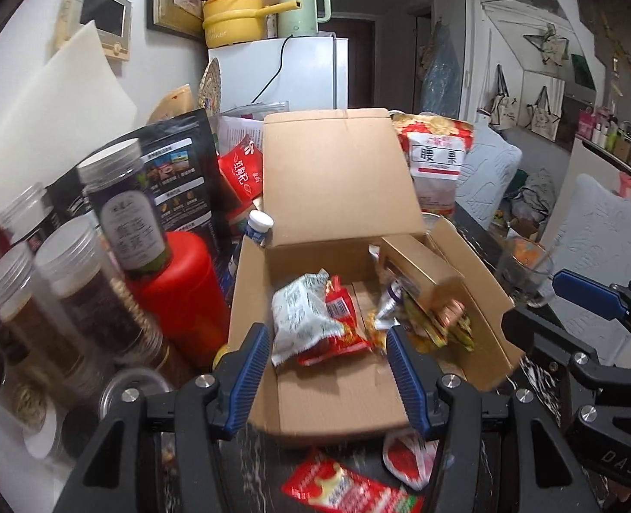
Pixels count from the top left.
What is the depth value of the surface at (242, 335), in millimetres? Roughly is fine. approximately 219 mm
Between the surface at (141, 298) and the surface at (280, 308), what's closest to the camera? the surface at (141, 298)
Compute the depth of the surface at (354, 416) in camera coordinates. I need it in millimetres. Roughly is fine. approximately 252 mm
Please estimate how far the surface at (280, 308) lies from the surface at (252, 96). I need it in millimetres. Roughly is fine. approximately 855 mm
